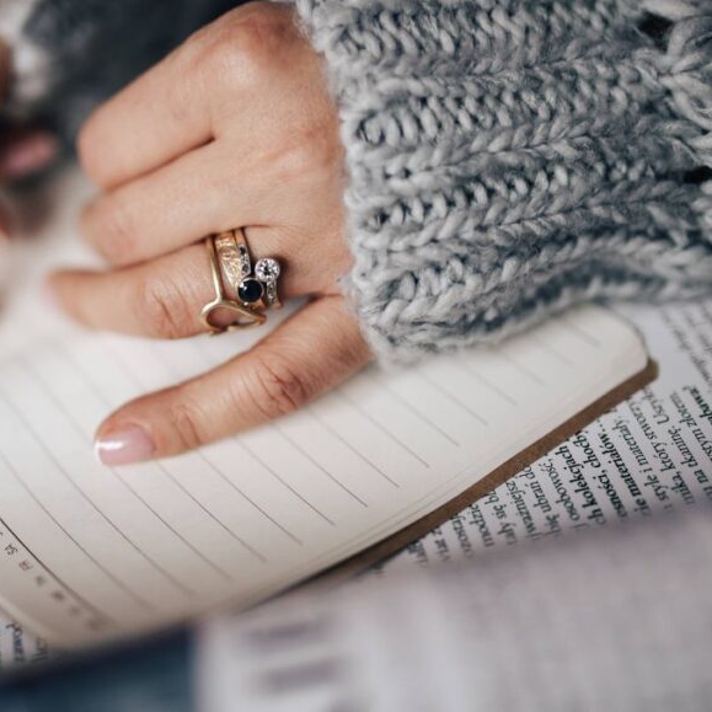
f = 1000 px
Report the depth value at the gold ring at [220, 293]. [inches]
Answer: 7.8in
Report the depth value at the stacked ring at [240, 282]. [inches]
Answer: 7.7in
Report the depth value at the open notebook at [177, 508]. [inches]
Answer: 7.4in
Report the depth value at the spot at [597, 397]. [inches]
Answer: 7.6in
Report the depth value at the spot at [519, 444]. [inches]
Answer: 7.4in
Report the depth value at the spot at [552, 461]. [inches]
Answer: 7.3in
